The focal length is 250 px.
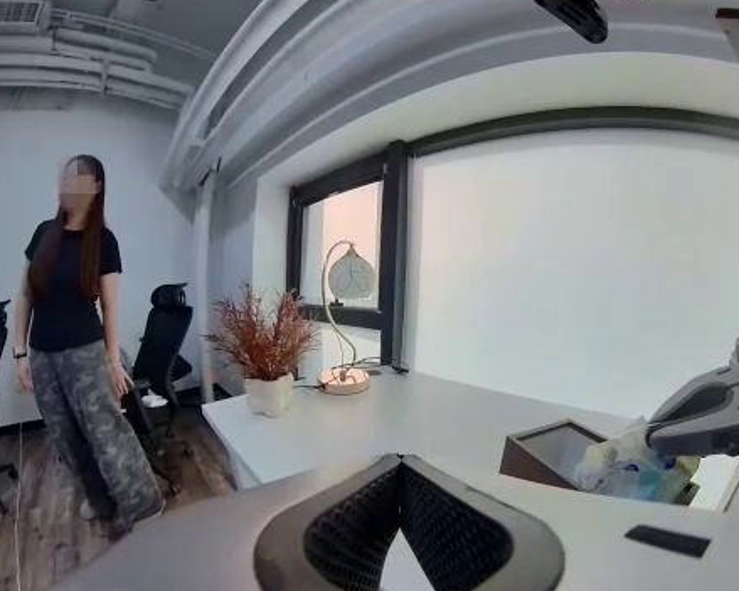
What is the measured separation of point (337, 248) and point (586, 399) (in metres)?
1.54

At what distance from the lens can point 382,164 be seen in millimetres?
1292

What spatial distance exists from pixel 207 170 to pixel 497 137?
6.473ft

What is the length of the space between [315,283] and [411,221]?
0.82m

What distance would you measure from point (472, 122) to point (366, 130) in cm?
47.8

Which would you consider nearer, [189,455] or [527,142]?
[527,142]

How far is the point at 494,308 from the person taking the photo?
0.99 m

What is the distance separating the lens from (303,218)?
1.84 m

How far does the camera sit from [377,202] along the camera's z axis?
1.40 metres

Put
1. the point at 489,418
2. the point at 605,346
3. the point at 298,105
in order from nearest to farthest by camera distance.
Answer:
the point at 489,418
the point at 605,346
the point at 298,105

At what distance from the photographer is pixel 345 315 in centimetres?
146.6

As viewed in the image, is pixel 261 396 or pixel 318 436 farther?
pixel 261 396

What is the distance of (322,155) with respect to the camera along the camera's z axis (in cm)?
138.0

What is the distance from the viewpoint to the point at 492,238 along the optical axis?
3.290 feet

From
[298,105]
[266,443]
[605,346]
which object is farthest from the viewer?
[298,105]

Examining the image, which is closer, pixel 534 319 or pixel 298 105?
pixel 534 319

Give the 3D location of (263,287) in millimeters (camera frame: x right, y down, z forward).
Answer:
(-722, -67, 1707)

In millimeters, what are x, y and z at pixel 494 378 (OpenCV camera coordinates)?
(536, 349, 976)

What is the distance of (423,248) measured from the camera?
4.025 ft

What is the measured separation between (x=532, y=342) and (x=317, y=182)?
5.183 ft

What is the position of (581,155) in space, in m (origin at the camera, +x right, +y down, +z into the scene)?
(0.799, -0.582, 0.756)

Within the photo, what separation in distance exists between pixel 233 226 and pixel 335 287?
1.68 metres

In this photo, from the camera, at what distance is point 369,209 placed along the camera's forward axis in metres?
1.45
